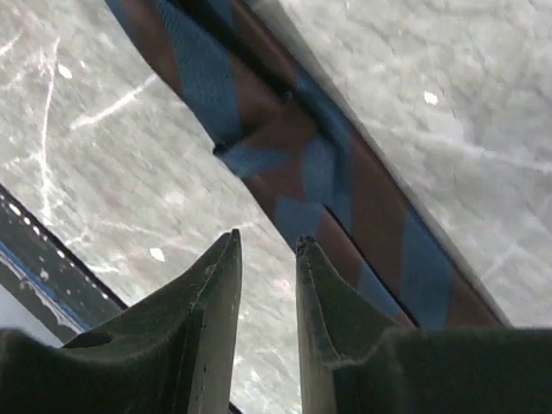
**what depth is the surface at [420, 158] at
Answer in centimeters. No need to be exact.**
17 cm

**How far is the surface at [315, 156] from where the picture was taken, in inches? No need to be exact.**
7 in

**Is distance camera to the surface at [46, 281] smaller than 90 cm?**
Yes

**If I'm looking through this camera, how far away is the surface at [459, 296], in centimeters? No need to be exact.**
19 cm

